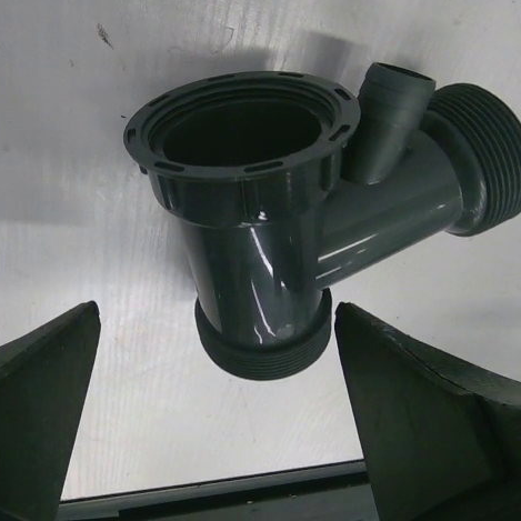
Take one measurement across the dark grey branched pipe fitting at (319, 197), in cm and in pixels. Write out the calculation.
True span ≈ 11.8 cm
Edge pixels: (188, 249), (518, 120)
Apparent span = √((518 − 188)² + (249 − 120)²) = 354 px
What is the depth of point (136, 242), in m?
0.185
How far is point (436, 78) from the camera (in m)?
0.178
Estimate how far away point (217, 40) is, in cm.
14.9
